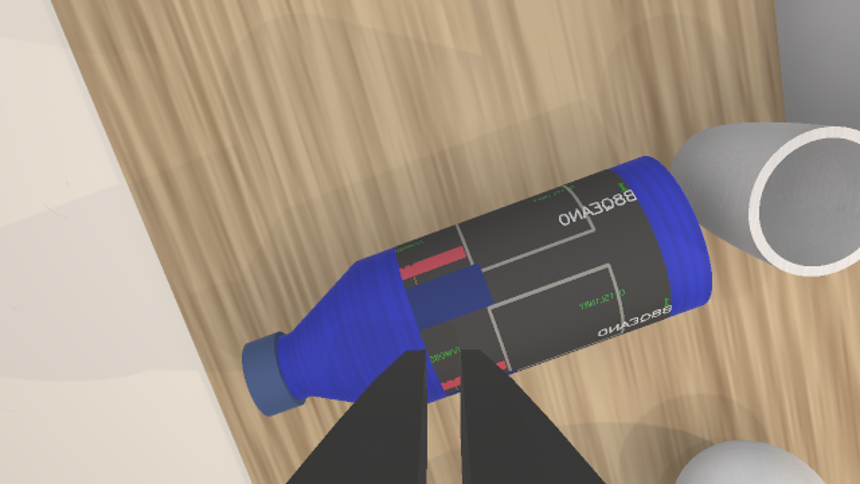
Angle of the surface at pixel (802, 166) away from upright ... 4°
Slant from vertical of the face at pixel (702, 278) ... 71°
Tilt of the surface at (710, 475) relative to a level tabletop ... 89°
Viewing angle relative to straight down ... 14°
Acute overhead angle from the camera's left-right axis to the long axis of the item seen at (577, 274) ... 20°
